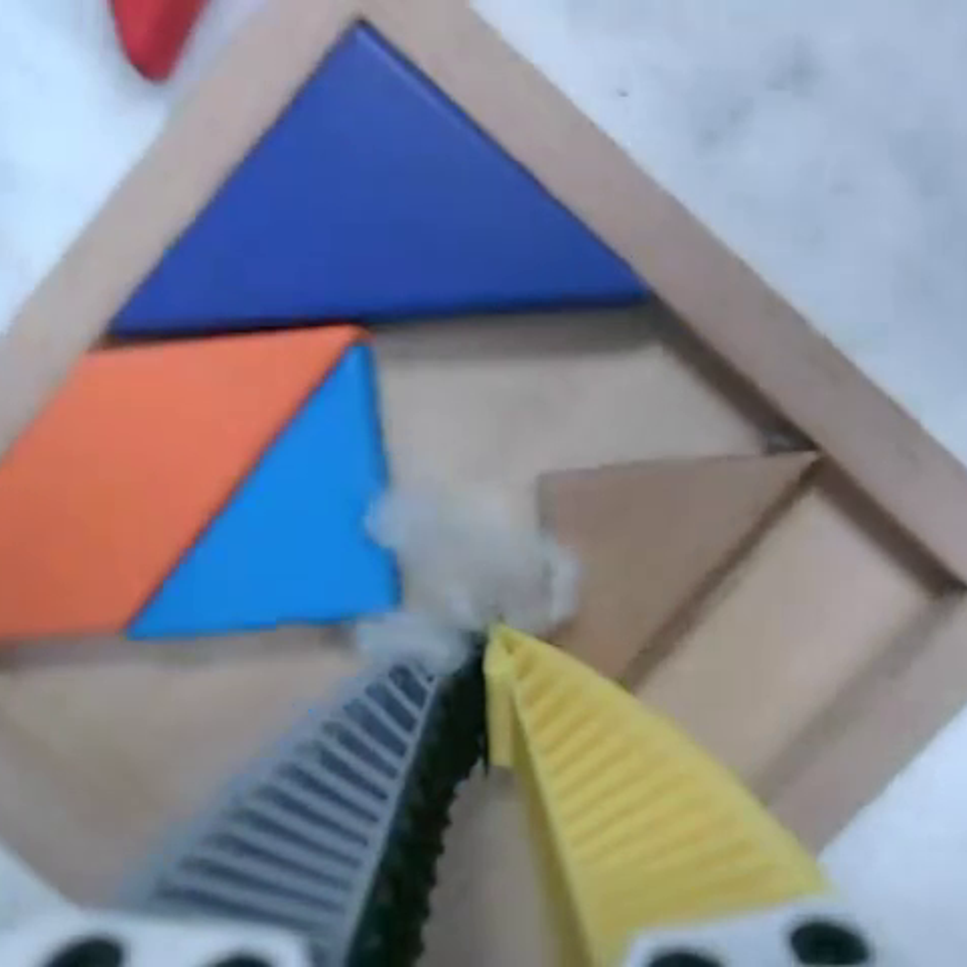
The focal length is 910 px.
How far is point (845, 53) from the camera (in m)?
0.12
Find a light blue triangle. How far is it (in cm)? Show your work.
Location: (293, 522)
Edge pixels: (242, 484), (394, 604)
Size in the image = √((394 - 242)² + (604 - 484)²) = 194 px
Actual size ≈ 2.4 cm
Distance = focal length · actual size / size in the image = 910 · 2.4 / 194 = 11.3 cm
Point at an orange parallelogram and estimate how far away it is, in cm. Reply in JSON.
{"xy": [109, 494], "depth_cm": 11.4}
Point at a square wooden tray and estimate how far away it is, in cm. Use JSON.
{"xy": [859, 428], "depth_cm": 11.1}
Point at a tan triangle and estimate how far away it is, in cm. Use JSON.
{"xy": [663, 534], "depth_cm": 12.0}
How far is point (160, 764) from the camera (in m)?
0.13
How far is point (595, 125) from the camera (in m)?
0.11
